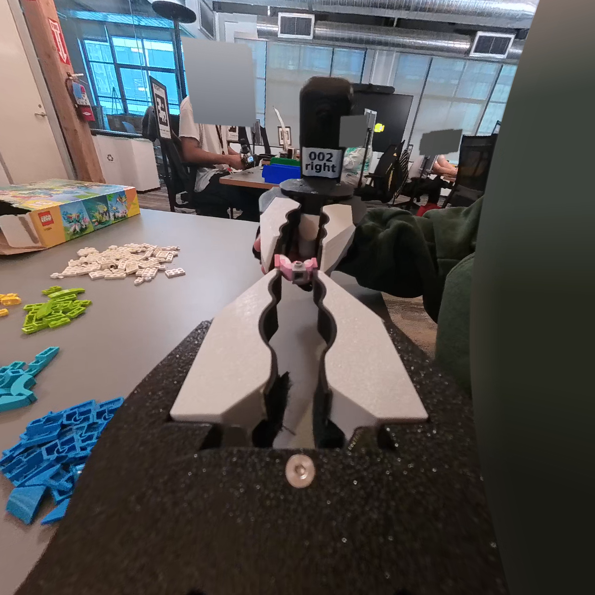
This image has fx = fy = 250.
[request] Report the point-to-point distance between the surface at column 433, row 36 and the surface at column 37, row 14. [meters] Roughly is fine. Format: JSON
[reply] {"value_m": 5.8}
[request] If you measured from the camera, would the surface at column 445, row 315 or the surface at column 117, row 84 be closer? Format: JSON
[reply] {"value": "surface at column 445, row 315"}
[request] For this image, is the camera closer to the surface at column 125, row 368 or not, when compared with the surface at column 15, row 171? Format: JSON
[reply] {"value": true}
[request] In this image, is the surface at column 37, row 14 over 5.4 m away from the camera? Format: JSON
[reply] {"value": false}
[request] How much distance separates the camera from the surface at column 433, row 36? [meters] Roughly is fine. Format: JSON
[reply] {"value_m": 4.6}
